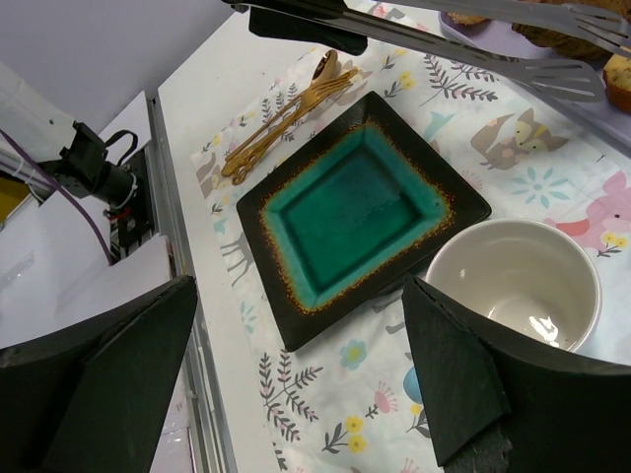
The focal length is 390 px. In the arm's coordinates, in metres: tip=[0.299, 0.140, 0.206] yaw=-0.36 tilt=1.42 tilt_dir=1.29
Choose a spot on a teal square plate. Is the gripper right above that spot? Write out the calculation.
Teal square plate: at (365, 202)
Spot straight below the gripper: (432, 370)
Offset right in the picture ≈ -0.041 m
Offset up in the picture ≈ 0.162 m
Picture right, in the arm's axes = (cos(yaw), sin(yaw)) = (cos(-0.36), sin(-0.36)) = (0.936, -0.352)
Picture up, in the arm's axes = (-sin(yaw), cos(yaw)) = (0.352, 0.936)
Move = offset right × picture right + offset up × picture up = -0.041 × (0.936, -0.352) + 0.162 × (0.352, 0.936) = (0.019, 0.166) m
Target = tip + move = (0.299, 0.140) + (0.019, 0.166) = (0.318, 0.306) m
Length of the move = √(0.019² + 0.166²) = 0.167 m
Lined up (within 0.02 m)? 0.167 ≥ 0.02, so no
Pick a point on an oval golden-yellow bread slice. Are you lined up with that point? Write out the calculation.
Oval golden-yellow bread slice: at (616, 74)
Spot straight below the gripper: (432, 370)
Offset right in the picture ≈ 0.173 m
Offset up in the picture ≈ 0.189 m
Picture right, in the arm's axes = (cos(yaw), sin(yaw)) = (cos(-0.36), sin(-0.36)) = (0.936, -0.352)
Picture up, in the arm's axes = (-sin(yaw), cos(yaw)) = (0.352, 0.936)
Move = offset right × picture right + offset up × picture up = 0.173 × (0.936, -0.352) + 0.189 × (0.352, 0.936) = (0.228, 0.116) m
Target = tip + move = (0.299, 0.140) + (0.228, 0.116) = (0.527, 0.256) m
Length of the move = √(0.228² + 0.116²) = 0.256 m
Lined up (within 0.02 m)? 0.256 ≥ 0.02, so no
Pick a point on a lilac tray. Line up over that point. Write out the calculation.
Lilac tray: at (494, 36)
Spot straight below the gripper: (432, 370)
Offset right in the picture ≈ 0.111 m
Offset up in the picture ≈ 0.309 m
Picture right, in the arm's axes = (cos(yaw), sin(yaw)) = (cos(-0.36), sin(-0.36)) = (0.936, -0.352)
Picture up, in the arm's axes = (-sin(yaw), cos(yaw)) = (0.352, 0.936)
Move = offset right × picture right + offset up × picture up = 0.111 × (0.936, -0.352) + 0.309 × (0.352, 0.936) = (0.213, 0.250) m
Target = tip + move = (0.299, 0.140) + (0.213, 0.250) = (0.512, 0.390) m
Length of the move = √(0.213² + 0.250²) = 0.328 m
Lined up to begin with (within 0.02 m)? 0.328 ≥ 0.02, so no
